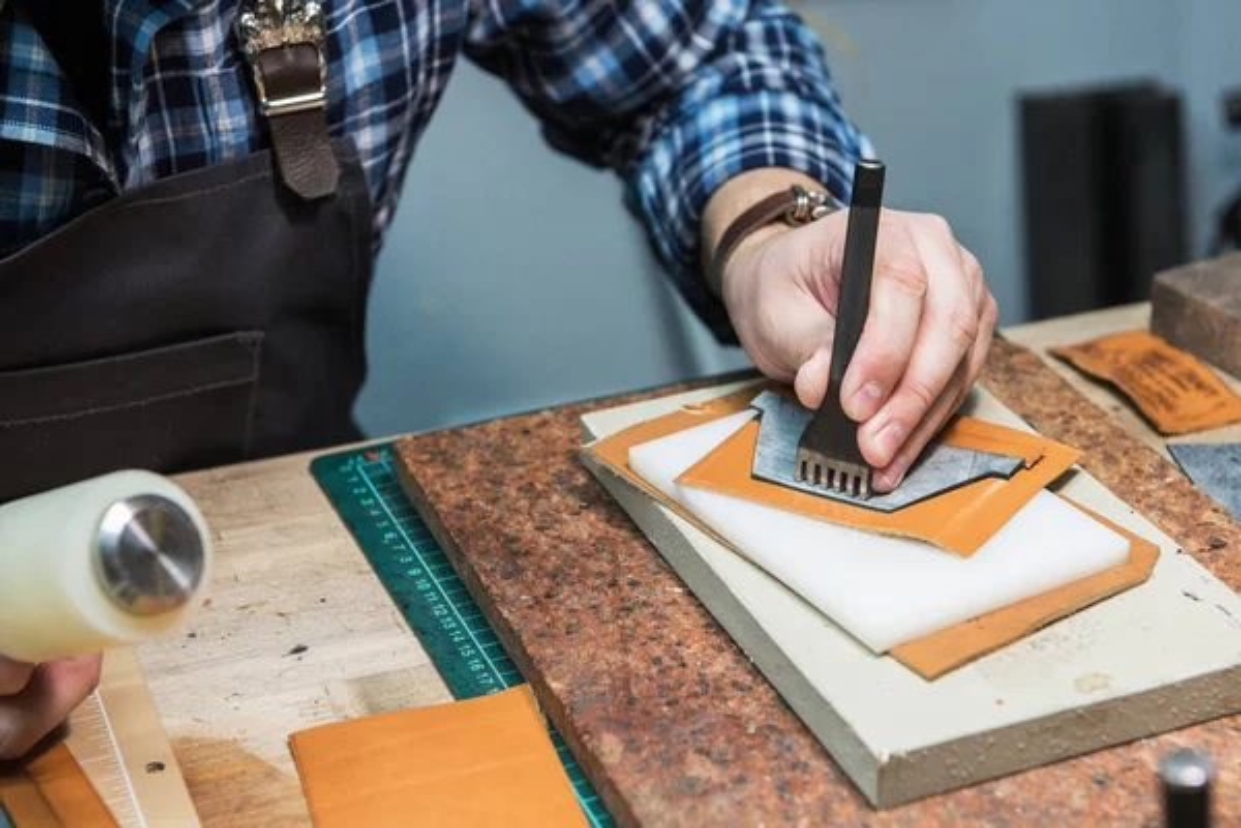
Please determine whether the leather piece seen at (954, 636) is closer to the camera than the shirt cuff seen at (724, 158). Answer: yes
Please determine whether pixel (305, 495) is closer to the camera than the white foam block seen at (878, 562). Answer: no
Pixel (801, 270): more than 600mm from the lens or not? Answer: yes
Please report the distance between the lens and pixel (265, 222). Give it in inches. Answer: 40.5in or so.
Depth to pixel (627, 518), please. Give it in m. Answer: About 0.933m.
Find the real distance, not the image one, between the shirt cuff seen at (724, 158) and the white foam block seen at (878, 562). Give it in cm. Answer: Around 31.6cm, point to point.
